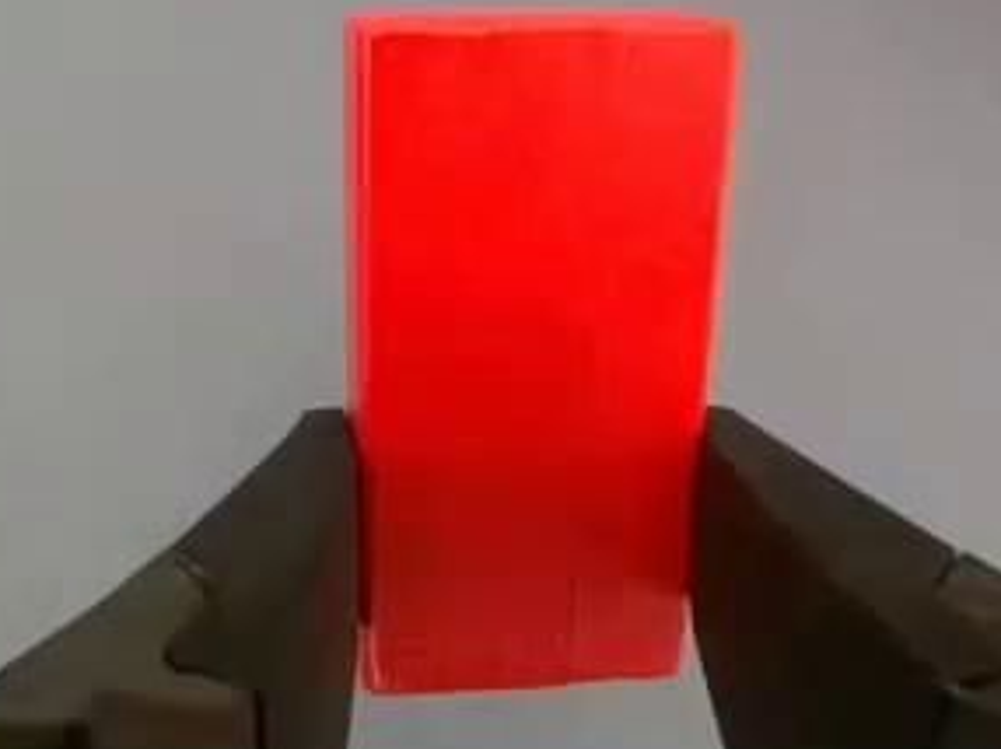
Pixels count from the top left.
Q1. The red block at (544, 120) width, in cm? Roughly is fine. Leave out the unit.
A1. 3

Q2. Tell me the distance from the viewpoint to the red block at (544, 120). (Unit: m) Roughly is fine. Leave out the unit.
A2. 0.09

